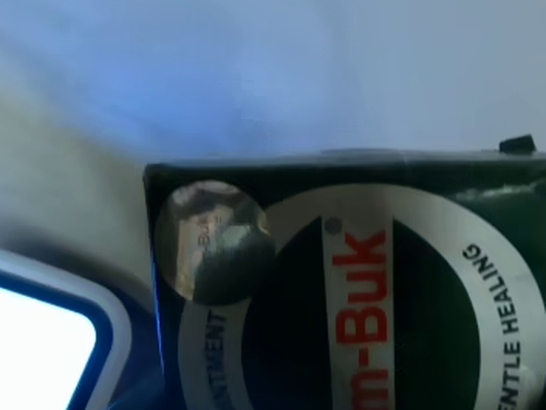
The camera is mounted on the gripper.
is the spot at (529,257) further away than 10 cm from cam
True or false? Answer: false
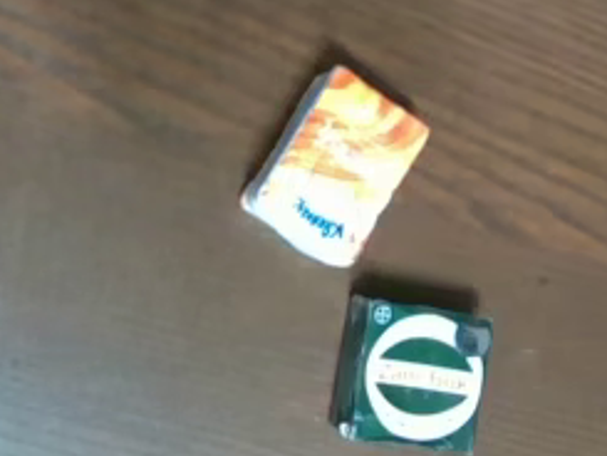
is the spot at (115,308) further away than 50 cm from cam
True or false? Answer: false
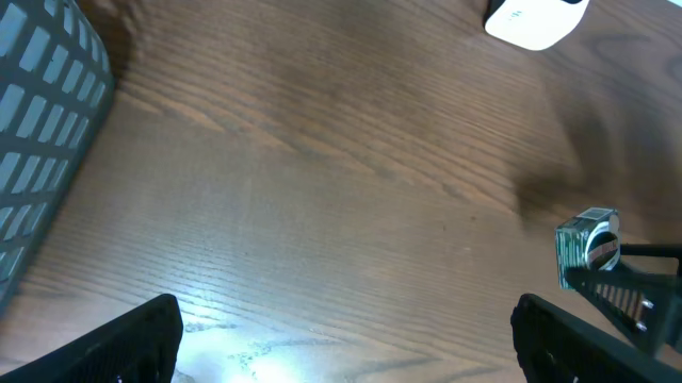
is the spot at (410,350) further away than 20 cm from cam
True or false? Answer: true
